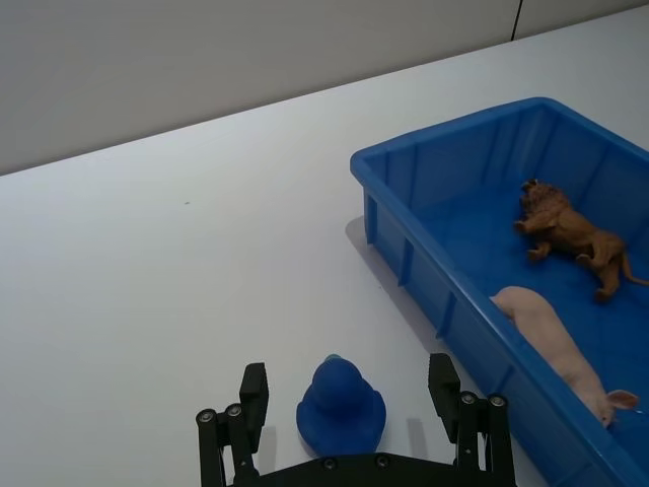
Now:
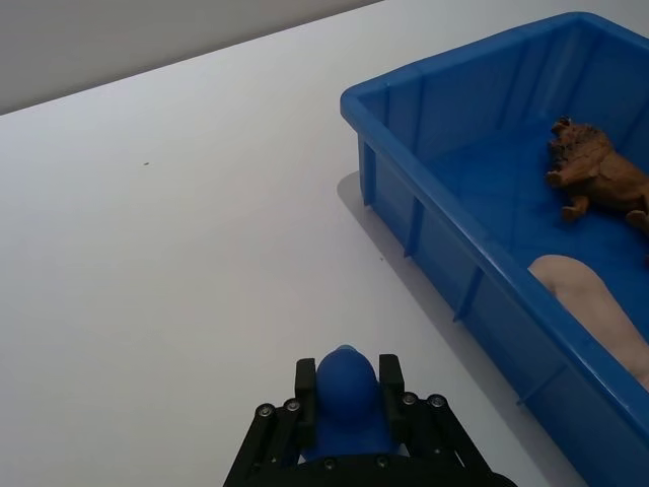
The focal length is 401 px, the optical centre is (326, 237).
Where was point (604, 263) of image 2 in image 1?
[561, 297]
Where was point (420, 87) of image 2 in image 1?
[413, 152]
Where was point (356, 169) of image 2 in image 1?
[361, 215]
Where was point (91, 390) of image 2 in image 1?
[143, 382]
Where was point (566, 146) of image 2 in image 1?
[532, 201]
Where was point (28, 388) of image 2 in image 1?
[93, 378]
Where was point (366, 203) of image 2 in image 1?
[369, 242]
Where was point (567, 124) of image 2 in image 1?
[534, 184]
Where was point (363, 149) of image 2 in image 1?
[367, 199]
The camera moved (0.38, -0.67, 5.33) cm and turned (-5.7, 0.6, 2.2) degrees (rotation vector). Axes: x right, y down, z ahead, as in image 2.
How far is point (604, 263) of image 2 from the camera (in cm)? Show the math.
Same point in image 1: (561, 297)
Lens distortion: small
Corrected for the turn = (561, 297) rotated by (5.7, -0.6, -2.2) degrees = (555, 248)
Parallax in x = 555 − 604 = -49 px
Pixels from centre = 555 − 326 = 229 px
Depth = (focal length × move right − pixels from centre × move ahead) ÷ parallax = (401 × 0.38 − 229 × 5.33) ÷ (-49) = (152.38 − 1220.57) ÷ (-49) = -1068.19 ÷ (-49) = 21.8 cm
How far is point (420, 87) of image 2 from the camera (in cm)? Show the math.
Same point in image 1: (413, 152)
Lens distortion: small
Corrected for the turn = (413, 152) rotated by (5.7, -0.6, -2.2) degrees = (407, 106)
Parallax in y = 106 − 87 = 19 px
Pixels from centre = 106 − 237 = -131 px
Depth = (focal length × move down − pixels from centre × move ahead) ÷ parallax = (401 × (-0.67) − (-131) × 5.33) ÷ 19 = (-268.67 − (-698.23)) ÷ 19 = 429.56 ÷ 19 = 22.6 cm
